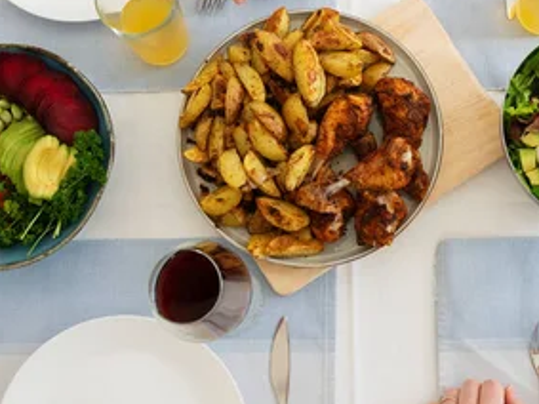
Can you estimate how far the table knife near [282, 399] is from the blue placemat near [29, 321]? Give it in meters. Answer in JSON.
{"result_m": 0.272}
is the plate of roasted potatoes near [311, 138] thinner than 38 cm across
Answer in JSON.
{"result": true}
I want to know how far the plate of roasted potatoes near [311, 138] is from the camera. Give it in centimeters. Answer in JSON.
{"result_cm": 92.2}
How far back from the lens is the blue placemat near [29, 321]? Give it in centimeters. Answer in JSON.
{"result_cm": 96.2}
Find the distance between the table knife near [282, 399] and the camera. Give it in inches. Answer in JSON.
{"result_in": 37.1}
